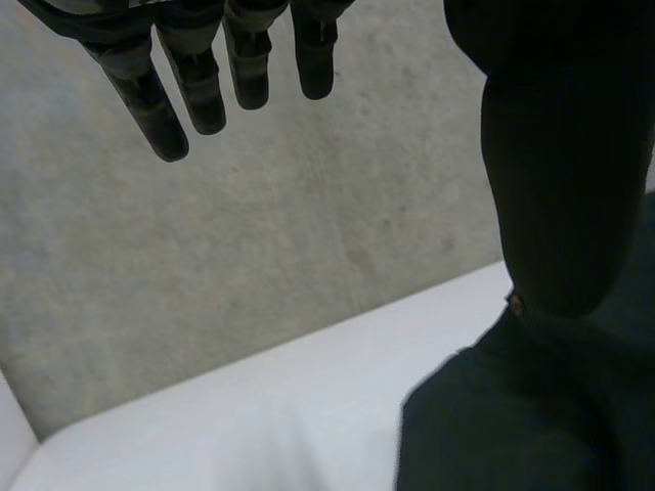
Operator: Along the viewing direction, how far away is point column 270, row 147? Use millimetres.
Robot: 671 millimetres
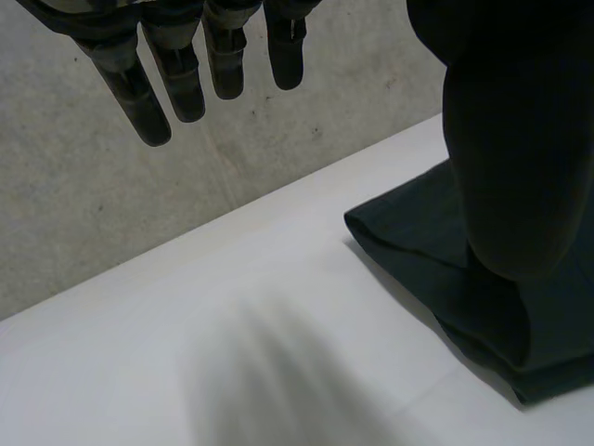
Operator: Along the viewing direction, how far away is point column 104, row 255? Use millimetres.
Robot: 618 millimetres
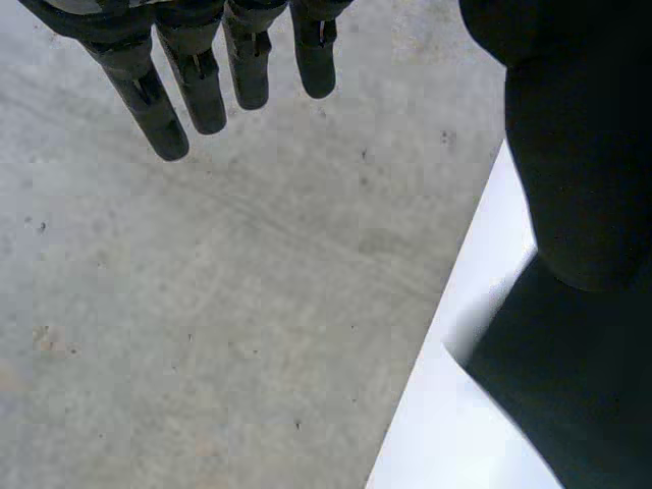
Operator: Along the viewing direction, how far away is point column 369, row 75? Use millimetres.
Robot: 565 millimetres
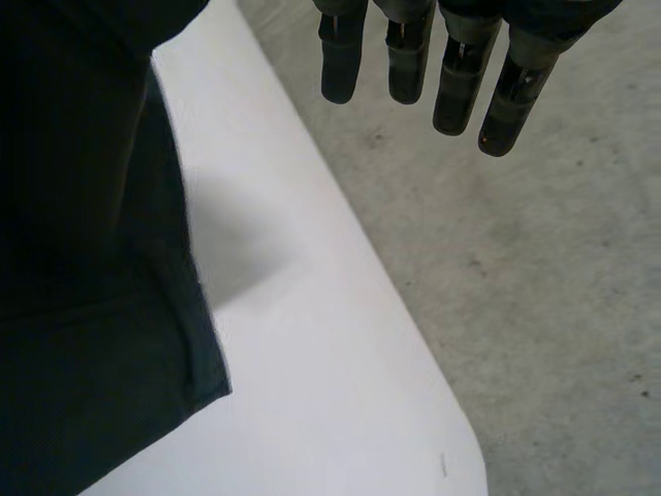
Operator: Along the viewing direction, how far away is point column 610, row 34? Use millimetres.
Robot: 427 millimetres
